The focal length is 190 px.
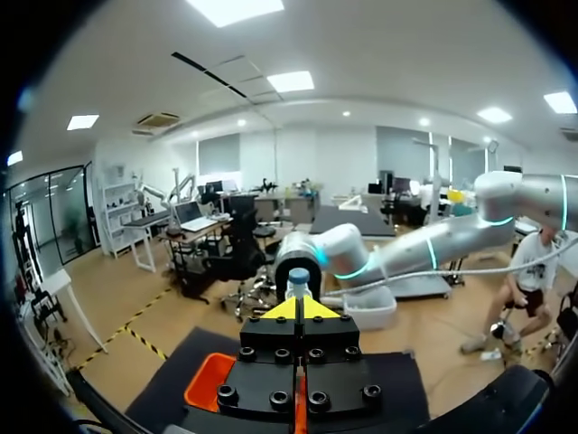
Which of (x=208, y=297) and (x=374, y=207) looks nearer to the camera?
(x=208, y=297)

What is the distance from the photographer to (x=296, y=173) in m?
4.812

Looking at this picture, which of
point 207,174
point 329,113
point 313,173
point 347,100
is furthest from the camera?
point 207,174

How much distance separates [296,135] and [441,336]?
16.191 ft

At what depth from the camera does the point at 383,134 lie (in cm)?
429.9

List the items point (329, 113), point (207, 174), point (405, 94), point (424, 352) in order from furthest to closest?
point (207, 174) > point (329, 113) > point (405, 94) > point (424, 352)

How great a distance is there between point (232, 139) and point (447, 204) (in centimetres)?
566.4

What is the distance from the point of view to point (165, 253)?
2922 millimetres

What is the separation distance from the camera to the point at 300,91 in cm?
261.0

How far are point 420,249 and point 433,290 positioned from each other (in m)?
1.816

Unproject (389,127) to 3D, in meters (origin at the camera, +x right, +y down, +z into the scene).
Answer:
(2.440, -2.643, 4.204)

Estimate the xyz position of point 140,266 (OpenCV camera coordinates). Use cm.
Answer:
(-258.5, 65.7, 230.6)

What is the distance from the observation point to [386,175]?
4382 mm

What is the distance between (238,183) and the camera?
17.411ft

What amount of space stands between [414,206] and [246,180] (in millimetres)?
4484

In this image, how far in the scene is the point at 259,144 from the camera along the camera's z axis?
4864mm

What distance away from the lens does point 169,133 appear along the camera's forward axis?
3344mm

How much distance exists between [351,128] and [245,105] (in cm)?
271.8

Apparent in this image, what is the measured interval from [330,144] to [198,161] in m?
4.155

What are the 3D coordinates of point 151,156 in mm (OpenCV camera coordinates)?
(-3834, -1810, 3677)

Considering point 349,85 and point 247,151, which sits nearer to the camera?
point 349,85

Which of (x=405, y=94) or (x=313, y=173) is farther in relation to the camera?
(x=313, y=173)

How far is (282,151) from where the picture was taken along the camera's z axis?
15.795 ft
